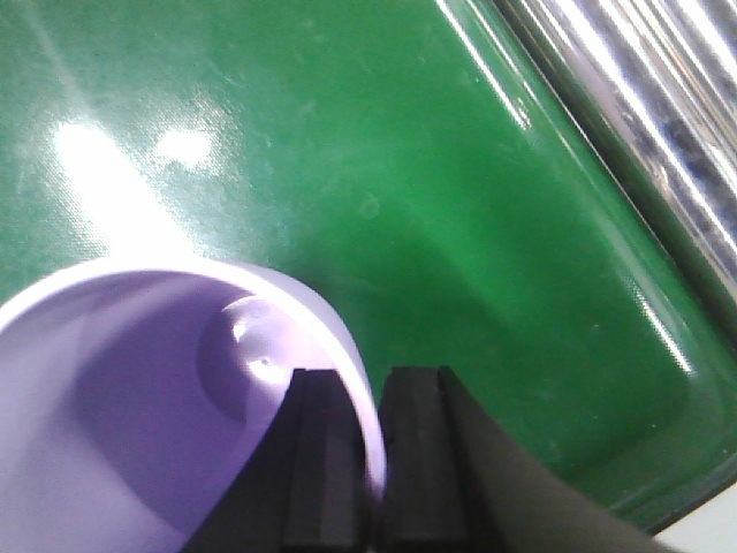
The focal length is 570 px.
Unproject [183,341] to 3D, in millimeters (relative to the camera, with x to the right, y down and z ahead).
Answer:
(-55, 25, 170)

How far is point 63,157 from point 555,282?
0.176 meters

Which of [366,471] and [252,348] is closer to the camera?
[366,471]

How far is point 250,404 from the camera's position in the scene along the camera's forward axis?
182 millimetres

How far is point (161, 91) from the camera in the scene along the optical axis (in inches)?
7.68

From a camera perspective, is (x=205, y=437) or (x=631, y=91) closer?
(x=205, y=437)

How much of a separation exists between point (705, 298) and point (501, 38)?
12.0cm

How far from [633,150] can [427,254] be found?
0.082 meters

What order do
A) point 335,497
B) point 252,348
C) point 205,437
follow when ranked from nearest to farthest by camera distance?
point 335,497
point 205,437
point 252,348

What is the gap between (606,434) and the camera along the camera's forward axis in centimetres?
20.5

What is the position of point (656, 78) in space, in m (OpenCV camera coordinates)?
(0.102, -0.063, 0.202)

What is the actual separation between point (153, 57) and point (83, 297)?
119mm

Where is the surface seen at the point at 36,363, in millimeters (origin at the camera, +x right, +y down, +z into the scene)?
(-65, 21, 113)

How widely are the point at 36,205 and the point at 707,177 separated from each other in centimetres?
23.4

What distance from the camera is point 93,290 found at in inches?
4.06

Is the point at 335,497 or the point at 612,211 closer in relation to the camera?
the point at 335,497

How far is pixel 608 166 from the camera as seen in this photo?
0.205m

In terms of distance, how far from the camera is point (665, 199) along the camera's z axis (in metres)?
0.205

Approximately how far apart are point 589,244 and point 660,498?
0.302 ft

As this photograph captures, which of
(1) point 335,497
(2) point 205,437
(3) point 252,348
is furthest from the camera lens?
(3) point 252,348

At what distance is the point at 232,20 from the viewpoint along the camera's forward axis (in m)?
0.195

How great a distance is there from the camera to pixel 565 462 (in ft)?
0.674

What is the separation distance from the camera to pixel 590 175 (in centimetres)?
20.5
